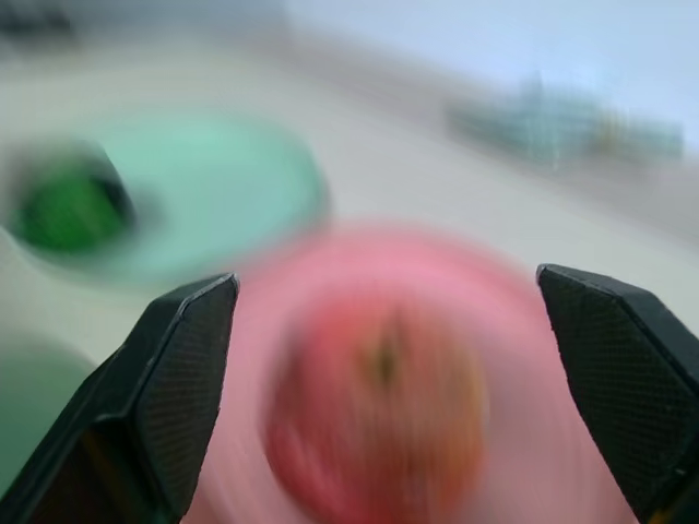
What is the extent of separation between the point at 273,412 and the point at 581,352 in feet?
0.41

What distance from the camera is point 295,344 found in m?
0.20

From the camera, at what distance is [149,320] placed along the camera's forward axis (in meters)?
0.07

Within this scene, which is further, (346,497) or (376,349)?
(376,349)

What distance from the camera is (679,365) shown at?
6.0cm

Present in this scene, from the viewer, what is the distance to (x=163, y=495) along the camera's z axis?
0.06 meters

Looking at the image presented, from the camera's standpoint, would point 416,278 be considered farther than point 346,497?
Yes

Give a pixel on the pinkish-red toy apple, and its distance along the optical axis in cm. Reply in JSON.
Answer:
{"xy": [377, 420], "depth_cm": 17.5}

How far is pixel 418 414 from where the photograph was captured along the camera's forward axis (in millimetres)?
177

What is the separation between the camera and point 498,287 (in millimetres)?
241

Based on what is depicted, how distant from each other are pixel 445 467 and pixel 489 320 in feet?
0.28

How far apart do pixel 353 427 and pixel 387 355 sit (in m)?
0.04

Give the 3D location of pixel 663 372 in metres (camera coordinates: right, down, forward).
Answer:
(0.046, 0.016, 0.062)

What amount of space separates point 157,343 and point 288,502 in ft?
0.36

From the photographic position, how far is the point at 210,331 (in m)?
0.08

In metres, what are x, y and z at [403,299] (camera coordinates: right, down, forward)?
(0.032, 0.021, 0.233)

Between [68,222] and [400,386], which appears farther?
[68,222]

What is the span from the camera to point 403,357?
0.653 feet
